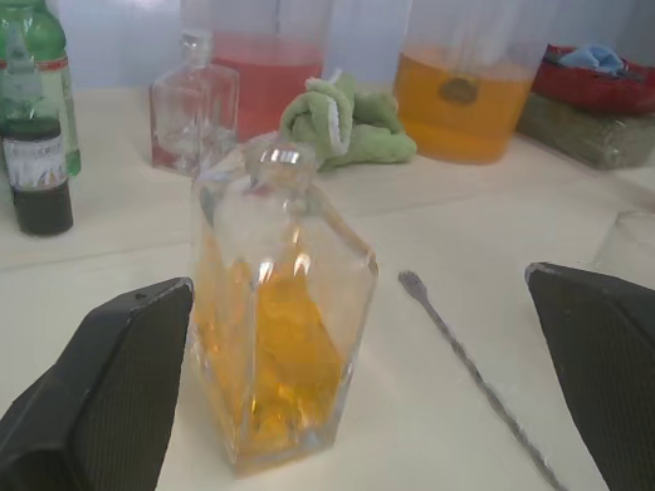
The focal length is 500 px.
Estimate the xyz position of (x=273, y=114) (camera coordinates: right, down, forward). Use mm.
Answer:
(-53, -128, 483)

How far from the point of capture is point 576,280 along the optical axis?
86mm

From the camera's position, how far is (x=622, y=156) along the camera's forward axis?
0.618 meters

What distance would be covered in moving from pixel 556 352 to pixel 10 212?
1.292 feet

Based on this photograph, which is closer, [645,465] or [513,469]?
[645,465]

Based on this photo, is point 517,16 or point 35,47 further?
point 517,16

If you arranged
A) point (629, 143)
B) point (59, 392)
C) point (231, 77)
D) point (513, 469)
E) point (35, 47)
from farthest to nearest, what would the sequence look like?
point (629, 143)
point (231, 77)
point (35, 47)
point (513, 469)
point (59, 392)

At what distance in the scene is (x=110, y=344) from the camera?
0.222ft

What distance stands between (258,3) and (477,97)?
0.803 feet

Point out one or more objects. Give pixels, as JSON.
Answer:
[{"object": "square bottle", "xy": [278, 305]}]

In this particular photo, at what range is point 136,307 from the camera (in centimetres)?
7.6

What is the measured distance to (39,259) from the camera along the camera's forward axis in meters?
0.328

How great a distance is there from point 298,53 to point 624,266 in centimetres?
33.1

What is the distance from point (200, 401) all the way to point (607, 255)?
0.251 metres

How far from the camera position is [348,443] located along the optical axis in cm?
24.4

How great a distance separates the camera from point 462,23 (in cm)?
49.7

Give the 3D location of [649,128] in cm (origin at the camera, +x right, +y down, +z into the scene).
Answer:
(40.3, -14.7, 62.4)

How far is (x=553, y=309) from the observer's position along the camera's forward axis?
92mm
